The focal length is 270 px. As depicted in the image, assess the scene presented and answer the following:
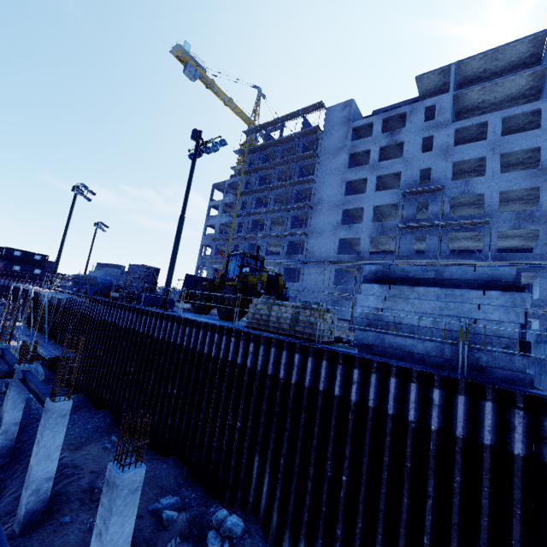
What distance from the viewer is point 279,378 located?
9.35 meters

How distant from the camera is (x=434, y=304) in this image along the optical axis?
7.64 metres

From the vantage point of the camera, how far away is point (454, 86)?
1266 inches

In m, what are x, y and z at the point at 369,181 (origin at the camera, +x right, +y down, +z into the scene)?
(12.21, -11.66, 34.72)

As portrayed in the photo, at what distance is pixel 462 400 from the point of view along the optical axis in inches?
249

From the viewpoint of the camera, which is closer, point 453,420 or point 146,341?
point 453,420

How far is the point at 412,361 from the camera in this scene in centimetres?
768

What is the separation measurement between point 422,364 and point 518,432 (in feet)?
7.34

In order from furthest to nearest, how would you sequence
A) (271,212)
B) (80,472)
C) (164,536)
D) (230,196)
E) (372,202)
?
(230,196) → (271,212) → (372,202) → (80,472) → (164,536)

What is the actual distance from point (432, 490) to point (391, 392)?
214 cm

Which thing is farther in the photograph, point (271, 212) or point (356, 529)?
point (271, 212)

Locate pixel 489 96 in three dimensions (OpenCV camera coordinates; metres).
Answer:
(24.10, -19.81, 30.55)

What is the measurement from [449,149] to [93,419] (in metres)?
39.2

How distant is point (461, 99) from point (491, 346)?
121 feet

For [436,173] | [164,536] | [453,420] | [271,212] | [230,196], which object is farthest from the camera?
[230,196]

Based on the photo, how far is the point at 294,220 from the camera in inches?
1667

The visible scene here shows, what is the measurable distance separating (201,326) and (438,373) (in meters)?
9.05

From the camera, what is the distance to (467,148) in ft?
94.9

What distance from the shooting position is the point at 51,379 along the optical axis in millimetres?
20422

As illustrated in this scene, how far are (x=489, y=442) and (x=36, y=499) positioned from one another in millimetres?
13245

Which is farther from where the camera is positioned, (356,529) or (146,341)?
(146,341)

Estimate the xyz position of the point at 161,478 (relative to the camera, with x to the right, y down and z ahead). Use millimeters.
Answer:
(-4280, 7794, 10414)

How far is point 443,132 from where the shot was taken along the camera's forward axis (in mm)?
30703
